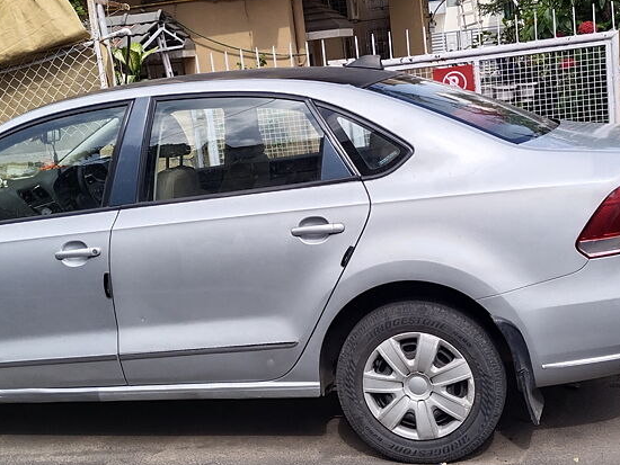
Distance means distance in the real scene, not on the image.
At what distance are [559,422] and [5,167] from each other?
2.94 m

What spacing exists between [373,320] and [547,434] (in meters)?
1.04

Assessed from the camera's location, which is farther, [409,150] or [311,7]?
[311,7]

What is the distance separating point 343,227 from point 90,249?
116cm

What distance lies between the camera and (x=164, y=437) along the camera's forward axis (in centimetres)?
436

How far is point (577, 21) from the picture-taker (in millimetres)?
9312

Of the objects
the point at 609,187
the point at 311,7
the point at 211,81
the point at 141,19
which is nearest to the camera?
the point at 609,187

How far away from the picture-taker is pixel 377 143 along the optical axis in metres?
3.73

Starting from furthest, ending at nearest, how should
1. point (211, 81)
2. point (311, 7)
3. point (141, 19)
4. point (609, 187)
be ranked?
1. point (311, 7)
2. point (141, 19)
3. point (211, 81)
4. point (609, 187)

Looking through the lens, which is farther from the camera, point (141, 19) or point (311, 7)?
point (311, 7)

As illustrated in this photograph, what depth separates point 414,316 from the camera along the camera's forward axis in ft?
11.8

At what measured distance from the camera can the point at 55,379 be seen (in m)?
4.05

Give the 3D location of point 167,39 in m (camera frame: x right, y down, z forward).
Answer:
(-1.98, -2.67, 11.97)

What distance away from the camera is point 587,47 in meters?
8.11

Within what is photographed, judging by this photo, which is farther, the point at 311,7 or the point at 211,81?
the point at 311,7

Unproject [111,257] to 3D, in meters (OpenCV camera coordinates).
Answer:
(-0.89, 0.11, 3.85)

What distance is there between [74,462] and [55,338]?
64cm

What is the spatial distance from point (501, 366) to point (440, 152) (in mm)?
926

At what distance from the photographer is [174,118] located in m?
4.04

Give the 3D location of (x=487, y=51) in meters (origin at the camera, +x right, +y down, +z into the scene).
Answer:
(1.67, -1.70, 8.13)

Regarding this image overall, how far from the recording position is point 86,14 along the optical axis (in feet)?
35.6

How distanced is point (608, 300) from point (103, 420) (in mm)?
2725

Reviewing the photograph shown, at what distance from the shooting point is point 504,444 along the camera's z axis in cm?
391
